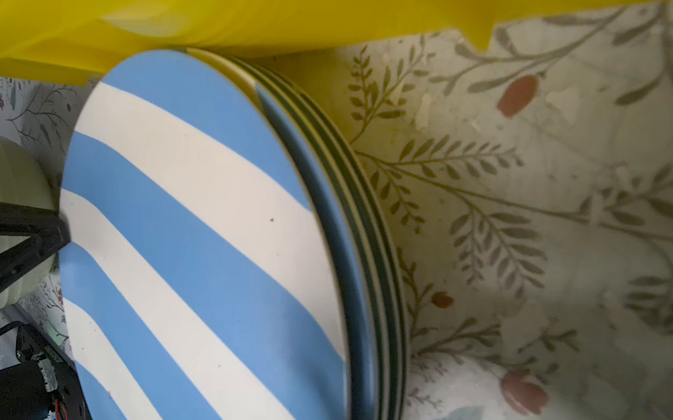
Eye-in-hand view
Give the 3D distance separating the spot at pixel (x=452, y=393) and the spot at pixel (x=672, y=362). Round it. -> They're about 5 cm apart.
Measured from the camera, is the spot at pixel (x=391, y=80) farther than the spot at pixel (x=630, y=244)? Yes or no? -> yes
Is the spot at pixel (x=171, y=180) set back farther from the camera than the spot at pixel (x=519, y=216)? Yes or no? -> yes
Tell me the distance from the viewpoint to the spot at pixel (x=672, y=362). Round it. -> Maybe 10 cm.
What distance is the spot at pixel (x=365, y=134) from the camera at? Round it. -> I'd estimate 14 cm.
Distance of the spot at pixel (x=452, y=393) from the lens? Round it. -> I'd estimate 12 cm.
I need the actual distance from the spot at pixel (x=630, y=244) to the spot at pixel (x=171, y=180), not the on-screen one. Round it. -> About 14 cm, straight-line.
